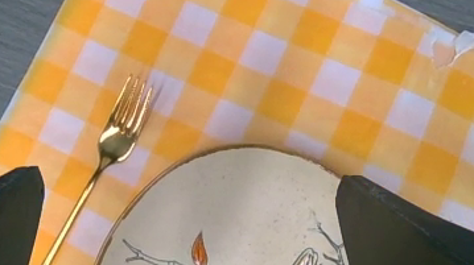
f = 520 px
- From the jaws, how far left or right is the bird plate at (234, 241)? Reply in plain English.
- The left-right offset of the bird plate at (234, 241) with respect to the end effector is 2.6 cm right.
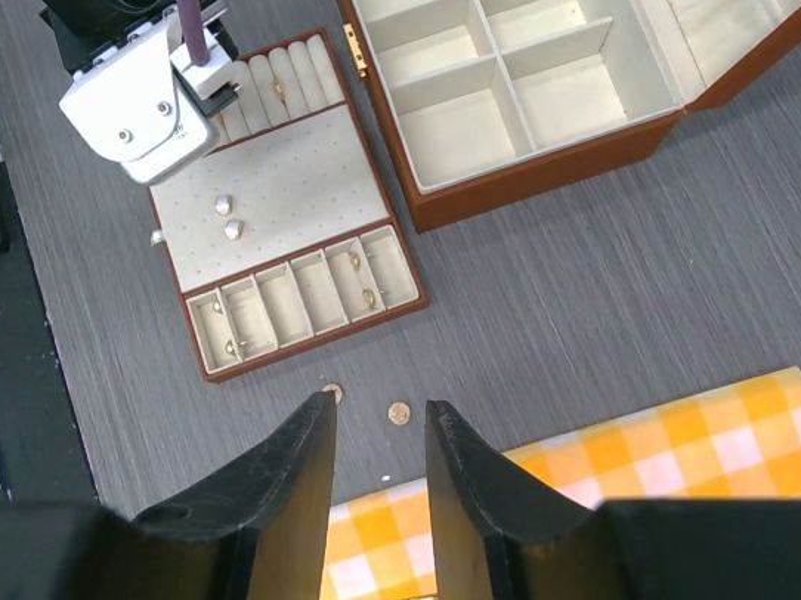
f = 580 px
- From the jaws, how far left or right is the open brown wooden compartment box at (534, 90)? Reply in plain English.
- The left-right offset of the open brown wooden compartment box at (534, 90) with respect to the end effector is 10.5 cm right.
